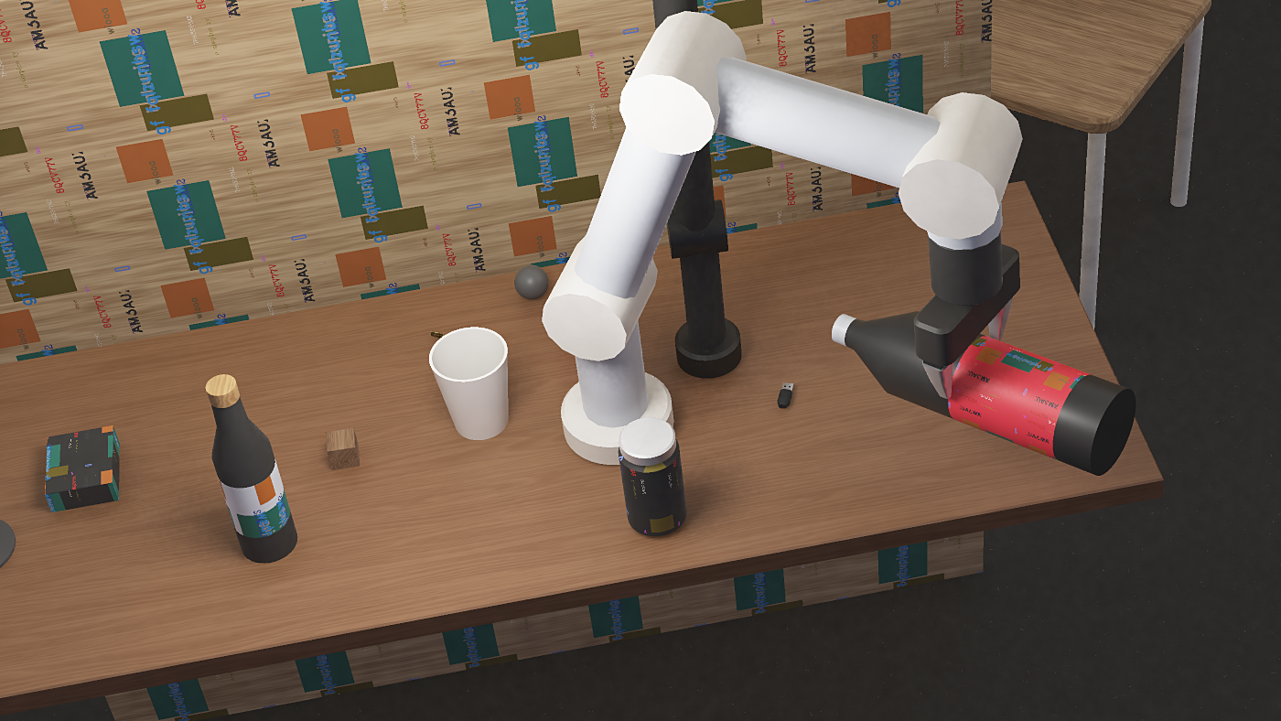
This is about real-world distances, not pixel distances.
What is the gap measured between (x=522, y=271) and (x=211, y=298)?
0.48 meters

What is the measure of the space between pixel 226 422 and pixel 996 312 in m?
0.76

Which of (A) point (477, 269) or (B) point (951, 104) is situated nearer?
(B) point (951, 104)

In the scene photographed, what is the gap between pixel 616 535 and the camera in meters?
2.33

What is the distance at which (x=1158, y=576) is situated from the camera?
11.192 feet

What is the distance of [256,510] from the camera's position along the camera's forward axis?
7.539 feet

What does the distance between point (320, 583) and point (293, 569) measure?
3.8cm

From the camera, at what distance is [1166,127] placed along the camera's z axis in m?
4.18

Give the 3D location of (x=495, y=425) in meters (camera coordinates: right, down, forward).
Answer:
(-0.157, 0.070, 2.444)

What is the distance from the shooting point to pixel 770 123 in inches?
80.38

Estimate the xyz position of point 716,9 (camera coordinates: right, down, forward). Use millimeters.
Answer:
(90, -414, 2670)

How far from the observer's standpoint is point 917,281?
2.57 metres

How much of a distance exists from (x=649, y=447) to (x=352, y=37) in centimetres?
67.8

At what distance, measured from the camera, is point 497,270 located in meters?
2.89

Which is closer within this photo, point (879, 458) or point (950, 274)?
point (950, 274)

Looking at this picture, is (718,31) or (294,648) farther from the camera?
(294,648)

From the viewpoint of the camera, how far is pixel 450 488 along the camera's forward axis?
94.74 inches
